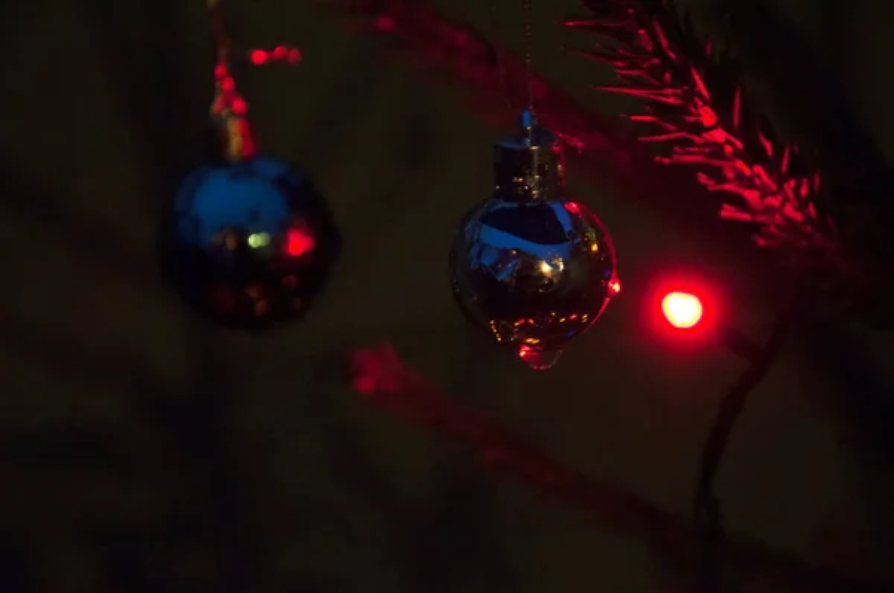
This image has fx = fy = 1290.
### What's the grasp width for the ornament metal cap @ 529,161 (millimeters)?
That'd be about 13 mm.

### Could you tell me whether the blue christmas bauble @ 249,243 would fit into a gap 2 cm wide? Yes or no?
No

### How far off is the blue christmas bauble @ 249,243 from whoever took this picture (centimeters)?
About 23.1 cm from the camera.

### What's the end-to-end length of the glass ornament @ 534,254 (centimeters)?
About 4.7 cm, I think.

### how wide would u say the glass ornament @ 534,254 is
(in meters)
My estimate is 0.030 m.

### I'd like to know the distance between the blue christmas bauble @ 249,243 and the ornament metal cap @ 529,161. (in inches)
Straight line: 2.1 in.

